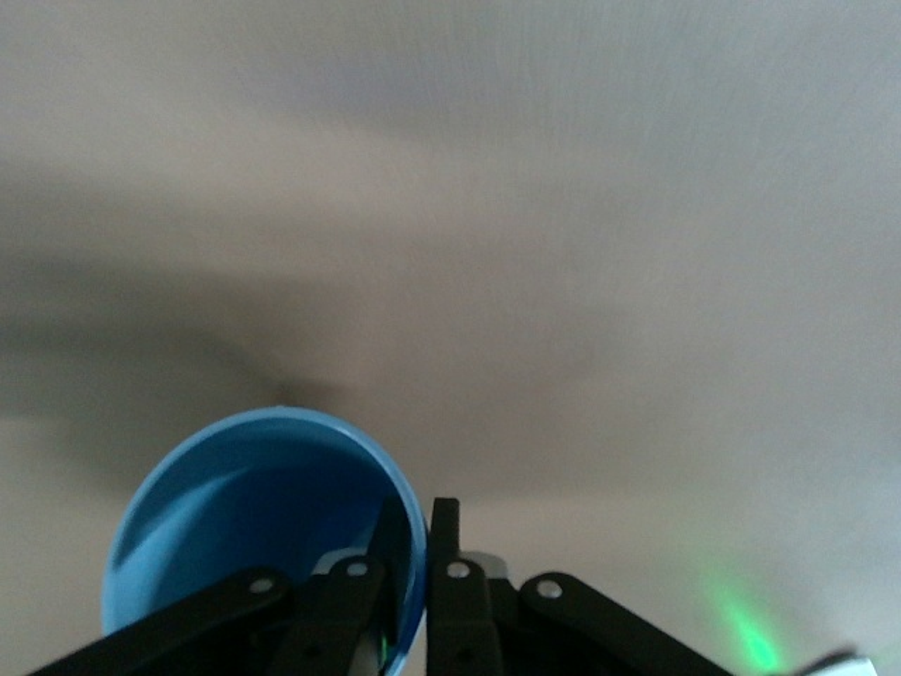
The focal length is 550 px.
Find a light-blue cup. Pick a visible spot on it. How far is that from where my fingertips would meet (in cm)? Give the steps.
Where the fingertips would meet: pixel (420, 550), depth: about 16.4 cm
Light-blue cup: pixel (279, 486), depth: about 17.4 cm
Ahead = object depth - fingertip depth = 17.4 - 16.4 = 1.0 cm
Right of the fingertips: about -4.6 cm
Down from the fingertips: about -1.7 cm
Distance = sqrt(ahead^2 + right^2 + down^2) = sqrt(1.0^2 + (-4.6)^2 + (-1.7)^2) = 5.0 cm
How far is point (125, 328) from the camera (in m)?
0.156
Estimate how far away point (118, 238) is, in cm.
14.0
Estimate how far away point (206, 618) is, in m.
0.102
